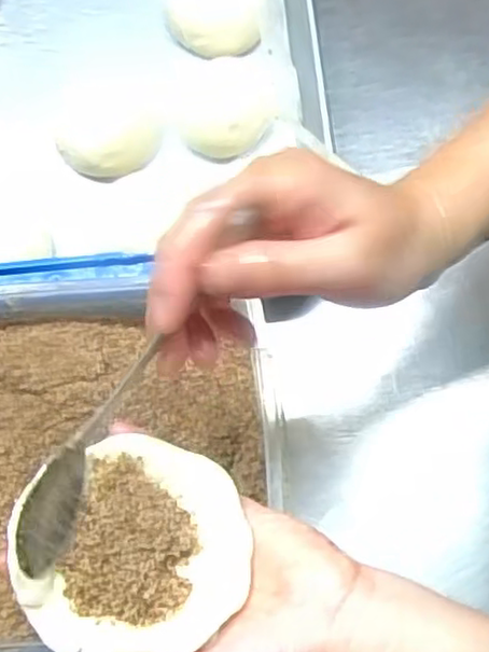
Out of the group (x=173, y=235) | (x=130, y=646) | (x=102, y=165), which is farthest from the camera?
(x=102, y=165)

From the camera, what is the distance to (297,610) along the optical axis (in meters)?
0.28

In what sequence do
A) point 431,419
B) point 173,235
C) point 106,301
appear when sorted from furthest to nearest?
point 431,419 > point 106,301 > point 173,235

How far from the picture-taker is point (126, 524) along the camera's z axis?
304mm

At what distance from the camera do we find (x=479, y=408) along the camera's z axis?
474 mm

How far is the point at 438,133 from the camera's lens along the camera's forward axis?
21.63 inches

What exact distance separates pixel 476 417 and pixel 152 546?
10.20 inches

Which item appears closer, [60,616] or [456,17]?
[60,616]

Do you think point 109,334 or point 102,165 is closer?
point 109,334

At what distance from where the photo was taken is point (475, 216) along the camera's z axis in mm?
309

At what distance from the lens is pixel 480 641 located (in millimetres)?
278

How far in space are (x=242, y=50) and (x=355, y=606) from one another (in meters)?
0.45

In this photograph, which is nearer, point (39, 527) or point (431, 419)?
point (39, 527)

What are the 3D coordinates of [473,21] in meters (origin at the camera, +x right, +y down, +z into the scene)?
(0.176, -0.235, 0.579)

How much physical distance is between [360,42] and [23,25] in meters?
0.28

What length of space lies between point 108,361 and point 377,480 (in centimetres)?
19.0

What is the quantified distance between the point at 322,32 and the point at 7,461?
409mm

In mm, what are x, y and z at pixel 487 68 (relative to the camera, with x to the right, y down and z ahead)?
(181, -192, 560)

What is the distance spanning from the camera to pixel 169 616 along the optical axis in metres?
0.29

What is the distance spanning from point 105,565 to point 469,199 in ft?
0.70

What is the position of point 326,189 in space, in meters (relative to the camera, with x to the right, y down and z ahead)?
(0.030, -0.050, 0.272)

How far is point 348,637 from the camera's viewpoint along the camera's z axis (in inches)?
11.02

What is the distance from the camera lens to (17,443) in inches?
17.02
